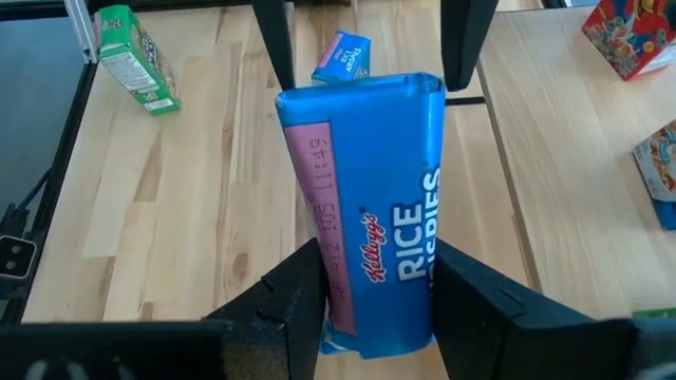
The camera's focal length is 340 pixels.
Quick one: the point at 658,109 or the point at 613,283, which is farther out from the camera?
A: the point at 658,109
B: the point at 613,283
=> A
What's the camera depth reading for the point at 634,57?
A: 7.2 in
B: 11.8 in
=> B
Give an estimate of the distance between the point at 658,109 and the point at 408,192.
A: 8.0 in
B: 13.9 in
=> B
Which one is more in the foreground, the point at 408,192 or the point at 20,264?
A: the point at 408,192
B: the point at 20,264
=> A
